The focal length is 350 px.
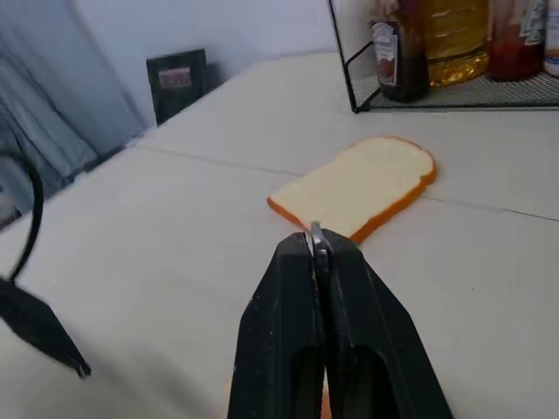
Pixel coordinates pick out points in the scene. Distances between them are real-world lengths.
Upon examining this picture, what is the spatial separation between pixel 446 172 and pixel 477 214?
0.06 meters

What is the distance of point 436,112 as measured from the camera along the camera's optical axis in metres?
0.39

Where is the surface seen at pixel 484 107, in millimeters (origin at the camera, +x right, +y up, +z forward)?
(217, 107, 352)

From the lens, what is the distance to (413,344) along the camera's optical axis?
6.2 cm

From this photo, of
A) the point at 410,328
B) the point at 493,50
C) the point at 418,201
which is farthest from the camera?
the point at 493,50

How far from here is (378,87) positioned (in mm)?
473

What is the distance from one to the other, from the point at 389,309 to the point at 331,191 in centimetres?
25.8

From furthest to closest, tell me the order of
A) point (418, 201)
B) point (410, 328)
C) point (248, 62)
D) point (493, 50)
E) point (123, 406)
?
point (248, 62) > point (493, 50) > point (418, 201) > point (123, 406) > point (410, 328)

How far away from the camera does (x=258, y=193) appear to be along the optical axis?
15.04 inches

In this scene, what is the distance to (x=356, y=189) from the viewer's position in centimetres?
31.0

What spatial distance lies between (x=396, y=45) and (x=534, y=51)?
139mm

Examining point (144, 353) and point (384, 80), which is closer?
point (144, 353)

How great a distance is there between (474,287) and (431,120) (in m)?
0.23

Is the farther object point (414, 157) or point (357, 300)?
point (414, 157)

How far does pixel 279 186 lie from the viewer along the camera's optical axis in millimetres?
378

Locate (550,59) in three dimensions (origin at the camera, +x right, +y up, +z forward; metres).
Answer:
(0.283, 0.155, 0.348)

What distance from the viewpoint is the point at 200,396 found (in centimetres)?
21.8

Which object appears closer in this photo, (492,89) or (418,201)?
(418,201)

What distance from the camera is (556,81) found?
1.146ft

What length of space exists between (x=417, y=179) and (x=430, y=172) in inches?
0.53

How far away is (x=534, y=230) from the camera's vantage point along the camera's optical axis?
0.23 metres

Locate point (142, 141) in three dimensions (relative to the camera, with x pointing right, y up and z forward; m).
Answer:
(-0.257, 0.136, 0.673)

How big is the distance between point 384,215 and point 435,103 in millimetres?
197
